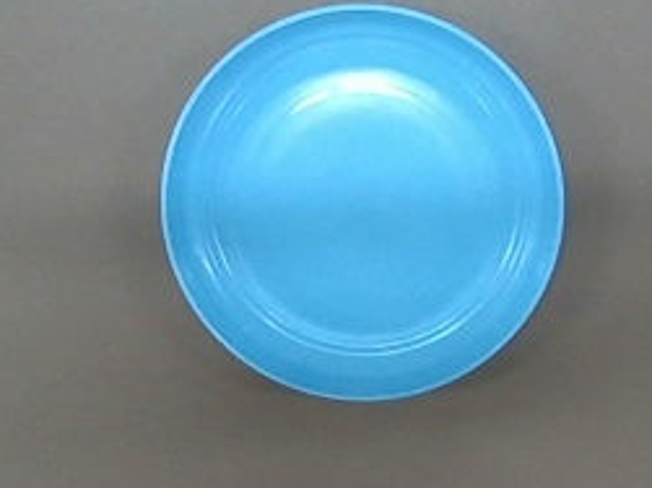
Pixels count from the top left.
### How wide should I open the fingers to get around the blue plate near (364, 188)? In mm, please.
Close to 197 millimeters.

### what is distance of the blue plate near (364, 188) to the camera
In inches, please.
Maybe 20.2 inches.

